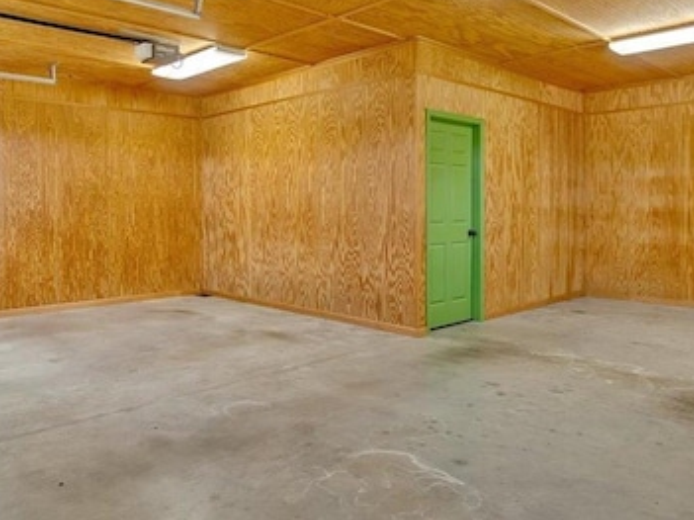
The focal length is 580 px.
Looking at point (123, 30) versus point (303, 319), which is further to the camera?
point (303, 319)

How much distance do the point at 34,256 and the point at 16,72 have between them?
2.13 meters

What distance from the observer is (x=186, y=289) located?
789 centimetres

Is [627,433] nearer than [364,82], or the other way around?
[627,433]

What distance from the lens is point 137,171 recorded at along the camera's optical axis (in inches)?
284

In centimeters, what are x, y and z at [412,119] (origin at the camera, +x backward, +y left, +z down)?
(-553, -59, -135)

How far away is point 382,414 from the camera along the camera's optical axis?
355 centimetres

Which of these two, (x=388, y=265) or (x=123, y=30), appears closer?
(x=123, y=30)

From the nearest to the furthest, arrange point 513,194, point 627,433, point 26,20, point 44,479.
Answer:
point 44,479, point 627,433, point 26,20, point 513,194

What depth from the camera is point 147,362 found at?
4.46 m

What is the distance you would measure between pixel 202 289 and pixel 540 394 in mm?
5183

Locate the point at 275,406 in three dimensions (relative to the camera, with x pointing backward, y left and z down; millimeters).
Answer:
(-3598, 461, 894)

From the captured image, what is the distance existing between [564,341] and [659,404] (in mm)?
1714

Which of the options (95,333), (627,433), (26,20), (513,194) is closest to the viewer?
(627,433)

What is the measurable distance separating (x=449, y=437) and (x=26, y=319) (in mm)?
4921

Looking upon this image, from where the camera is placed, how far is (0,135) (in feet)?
19.5

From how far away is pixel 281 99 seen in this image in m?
6.73

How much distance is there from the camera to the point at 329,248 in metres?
6.32

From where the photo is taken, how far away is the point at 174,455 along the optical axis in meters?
2.84

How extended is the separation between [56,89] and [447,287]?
502 centimetres

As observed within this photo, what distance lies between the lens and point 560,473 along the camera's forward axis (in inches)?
114

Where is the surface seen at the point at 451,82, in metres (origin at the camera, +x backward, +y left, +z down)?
(-5.95, -1.03, -1.82)

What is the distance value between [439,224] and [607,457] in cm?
312
